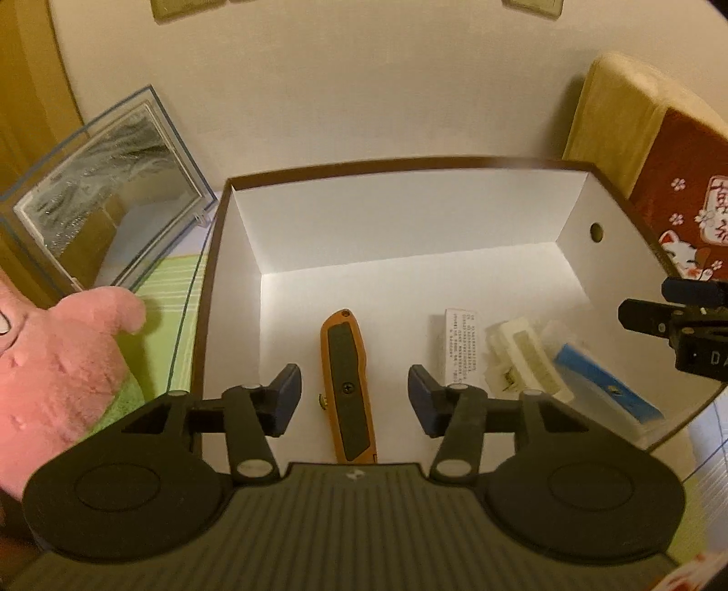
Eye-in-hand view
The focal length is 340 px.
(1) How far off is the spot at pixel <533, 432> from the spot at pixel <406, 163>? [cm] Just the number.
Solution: 22.5
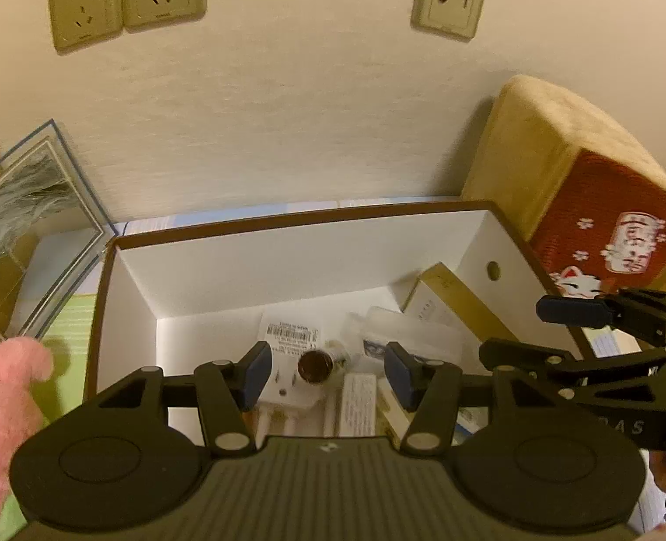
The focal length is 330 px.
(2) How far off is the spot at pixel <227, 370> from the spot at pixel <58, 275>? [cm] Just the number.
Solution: 32.1
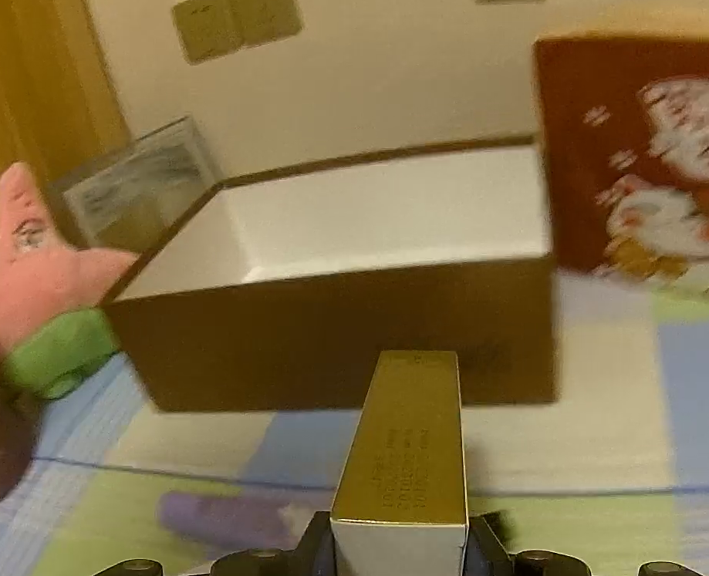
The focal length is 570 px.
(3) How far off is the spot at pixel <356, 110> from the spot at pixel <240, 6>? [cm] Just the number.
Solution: 20.8
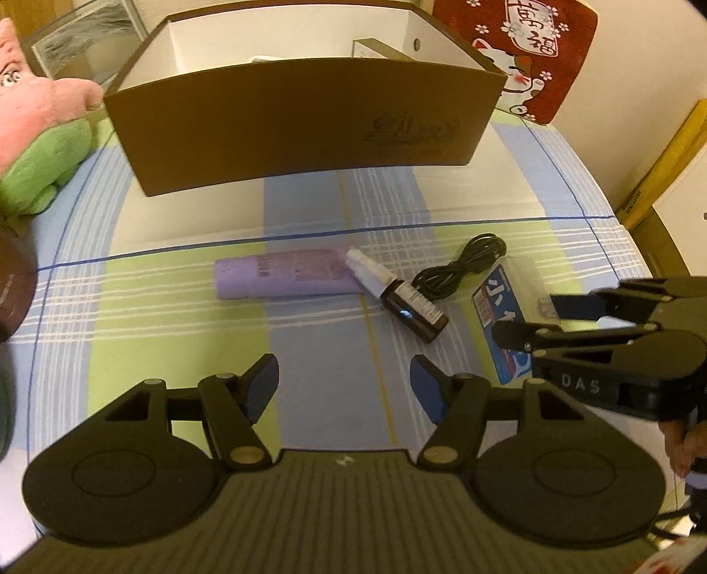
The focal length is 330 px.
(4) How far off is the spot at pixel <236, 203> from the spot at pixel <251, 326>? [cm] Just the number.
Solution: 11.7
